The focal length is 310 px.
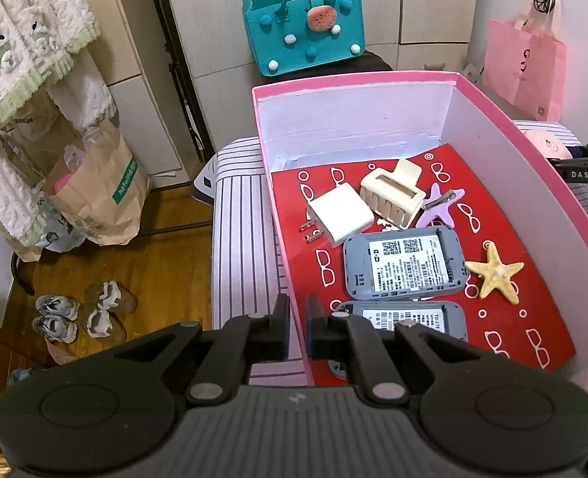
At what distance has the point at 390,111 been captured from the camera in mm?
277

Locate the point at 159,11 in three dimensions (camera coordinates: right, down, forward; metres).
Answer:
(-0.490, -0.816, 0.819)

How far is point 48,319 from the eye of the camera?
34.26 inches

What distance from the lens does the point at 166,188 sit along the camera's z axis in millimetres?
1277

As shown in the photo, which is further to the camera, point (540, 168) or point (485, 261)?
point (485, 261)

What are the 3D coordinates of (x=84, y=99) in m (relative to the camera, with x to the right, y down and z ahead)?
(-0.677, -0.441, 0.756)

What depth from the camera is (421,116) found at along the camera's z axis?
286mm

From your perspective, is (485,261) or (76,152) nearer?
(485,261)

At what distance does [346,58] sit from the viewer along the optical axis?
73.7 cm

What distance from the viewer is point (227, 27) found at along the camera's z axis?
0.725m

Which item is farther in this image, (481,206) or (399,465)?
(481,206)

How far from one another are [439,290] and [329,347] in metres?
0.149

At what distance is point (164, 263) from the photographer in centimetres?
107.7

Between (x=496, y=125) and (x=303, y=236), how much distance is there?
204mm

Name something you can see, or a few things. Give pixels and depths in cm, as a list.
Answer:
- pink box [354,81]: 24.7 cm
- purple star clip [437,209]: 25.5 cm
- white plug [341,217]: 25.3 cm
- starfish [496,276]: 20.6 cm

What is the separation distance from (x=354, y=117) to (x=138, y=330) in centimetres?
98.8

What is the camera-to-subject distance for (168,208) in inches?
47.87

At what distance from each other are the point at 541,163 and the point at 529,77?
2.658ft
